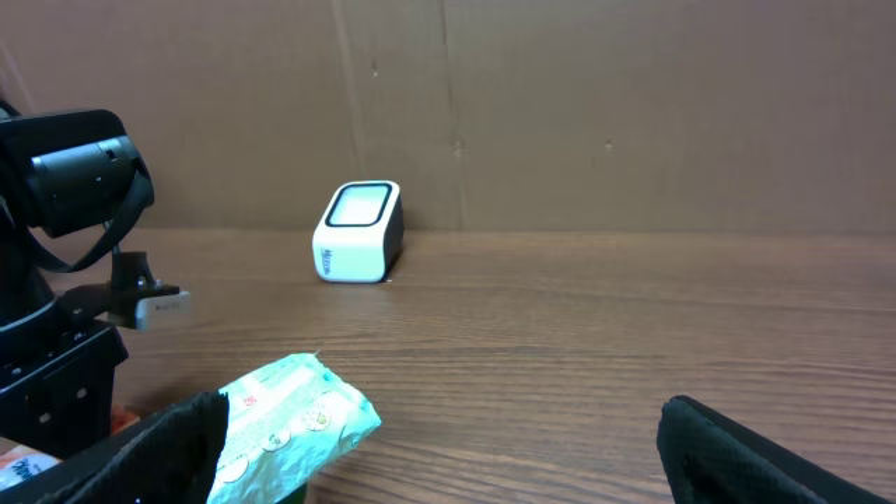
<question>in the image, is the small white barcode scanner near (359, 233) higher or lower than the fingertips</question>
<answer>higher</answer>
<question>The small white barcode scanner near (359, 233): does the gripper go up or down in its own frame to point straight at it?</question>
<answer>down</answer>
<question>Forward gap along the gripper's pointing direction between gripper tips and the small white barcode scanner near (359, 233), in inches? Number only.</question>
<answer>16.2</answer>
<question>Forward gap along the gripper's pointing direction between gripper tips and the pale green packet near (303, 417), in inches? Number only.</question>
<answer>3.5</answer>
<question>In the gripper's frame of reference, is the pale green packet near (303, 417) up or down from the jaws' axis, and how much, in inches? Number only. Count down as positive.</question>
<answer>3.5</answer>
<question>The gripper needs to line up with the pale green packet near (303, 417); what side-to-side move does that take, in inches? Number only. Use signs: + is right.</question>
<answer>-2.6</answer>
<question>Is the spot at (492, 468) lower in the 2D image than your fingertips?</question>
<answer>yes</answer>
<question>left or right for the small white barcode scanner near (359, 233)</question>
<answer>left</answer>
